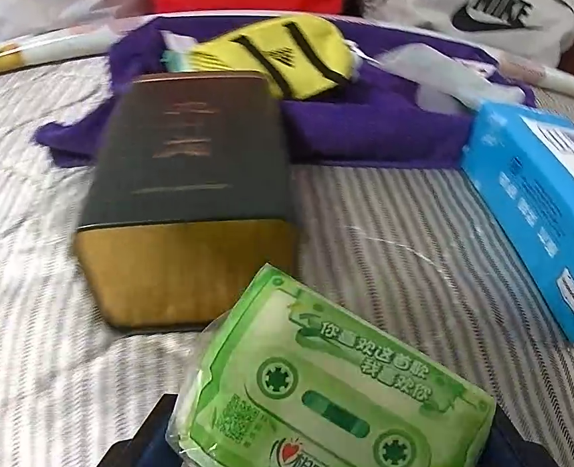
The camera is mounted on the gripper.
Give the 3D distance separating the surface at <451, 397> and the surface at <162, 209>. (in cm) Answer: approx. 10.0cm
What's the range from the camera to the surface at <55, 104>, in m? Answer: approx. 0.306m
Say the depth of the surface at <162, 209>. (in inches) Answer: approx. 5.0in
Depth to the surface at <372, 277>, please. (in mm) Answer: approx. 197mm
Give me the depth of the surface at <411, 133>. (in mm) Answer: approx. 249mm
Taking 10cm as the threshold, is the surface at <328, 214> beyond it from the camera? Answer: yes
